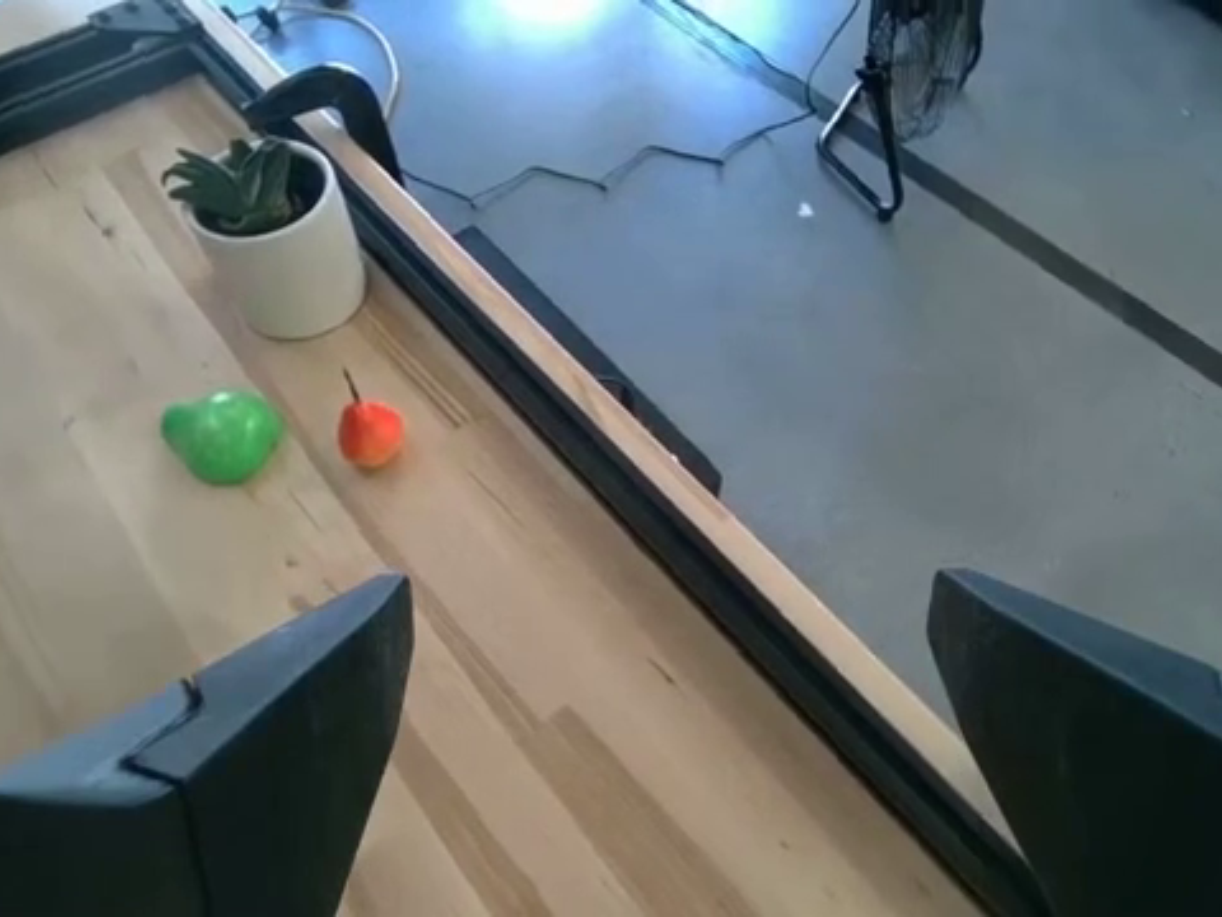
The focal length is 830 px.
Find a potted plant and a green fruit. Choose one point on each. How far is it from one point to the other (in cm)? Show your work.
Potted plant: pixel (278, 230), depth ≈ 39.3 cm
Green fruit: pixel (225, 436), depth ≈ 39.7 cm
Offset in the image plane ≈ 10.2 cm
Depth offset = 39.7 − 39.3 = 0.4 cm
Straight-line distance = √(offset in the image plane² + depth offset²) = √(10.2² + 0.4²) = 10.2 cm
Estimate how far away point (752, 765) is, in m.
0.330
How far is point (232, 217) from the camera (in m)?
0.403
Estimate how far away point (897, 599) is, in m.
1.287
